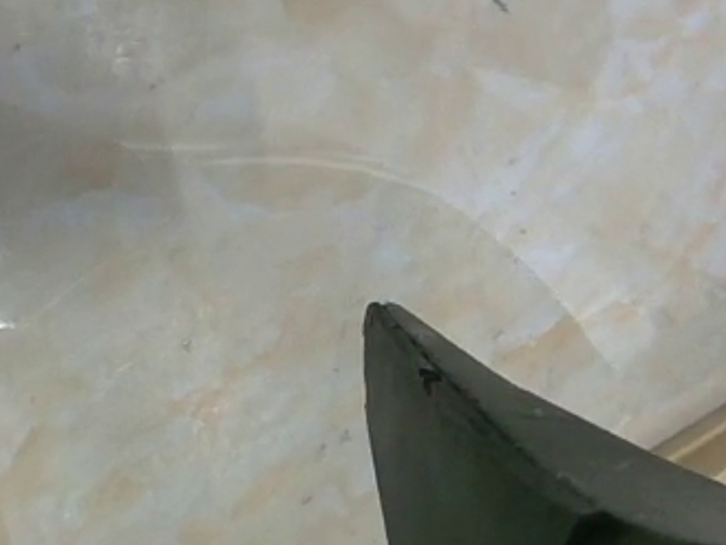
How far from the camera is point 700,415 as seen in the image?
1.152ft

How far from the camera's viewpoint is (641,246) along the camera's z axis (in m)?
0.269

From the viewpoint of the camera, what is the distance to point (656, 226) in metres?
0.269

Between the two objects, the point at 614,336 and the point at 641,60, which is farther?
the point at 614,336

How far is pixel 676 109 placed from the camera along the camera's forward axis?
0.245 meters

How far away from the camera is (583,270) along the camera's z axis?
0.850ft

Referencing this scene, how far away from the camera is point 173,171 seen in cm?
16.1

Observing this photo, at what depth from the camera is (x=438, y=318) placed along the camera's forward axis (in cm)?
23.2

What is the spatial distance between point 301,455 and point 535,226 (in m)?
0.076

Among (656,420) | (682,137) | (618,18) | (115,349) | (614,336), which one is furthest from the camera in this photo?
(656,420)

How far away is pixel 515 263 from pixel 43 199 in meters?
0.125

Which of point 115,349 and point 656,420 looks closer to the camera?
point 115,349

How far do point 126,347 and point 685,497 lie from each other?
0.114m

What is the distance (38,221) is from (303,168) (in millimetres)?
53

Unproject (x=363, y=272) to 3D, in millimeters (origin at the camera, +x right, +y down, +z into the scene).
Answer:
(-1, 0, 206)

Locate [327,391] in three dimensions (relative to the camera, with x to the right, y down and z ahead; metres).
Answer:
(-0.009, 0.027, 0.221)

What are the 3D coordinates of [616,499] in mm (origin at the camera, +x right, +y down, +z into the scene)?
(19, 18, 82)

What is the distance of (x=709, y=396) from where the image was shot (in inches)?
13.70

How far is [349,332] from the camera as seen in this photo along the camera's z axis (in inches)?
8.42

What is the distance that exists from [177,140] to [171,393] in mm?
57

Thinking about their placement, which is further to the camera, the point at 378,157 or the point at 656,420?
the point at 656,420

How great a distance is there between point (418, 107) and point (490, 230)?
4.6 centimetres

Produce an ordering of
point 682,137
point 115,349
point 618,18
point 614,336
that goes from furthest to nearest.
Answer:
point 614,336 > point 682,137 > point 618,18 > point 115,349
